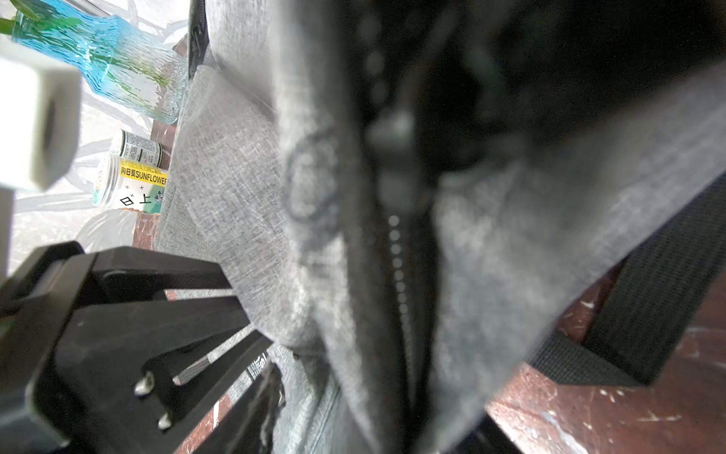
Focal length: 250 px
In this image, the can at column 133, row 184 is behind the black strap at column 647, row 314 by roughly 301 millimetres.
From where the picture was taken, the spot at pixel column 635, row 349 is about 112 millimetres away.
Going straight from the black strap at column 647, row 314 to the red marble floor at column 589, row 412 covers 50 millimetres.
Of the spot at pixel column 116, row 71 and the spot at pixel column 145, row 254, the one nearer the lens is the spot at pixel column 145, row 254.
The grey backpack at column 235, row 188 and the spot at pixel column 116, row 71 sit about 471 millimetres from each other.
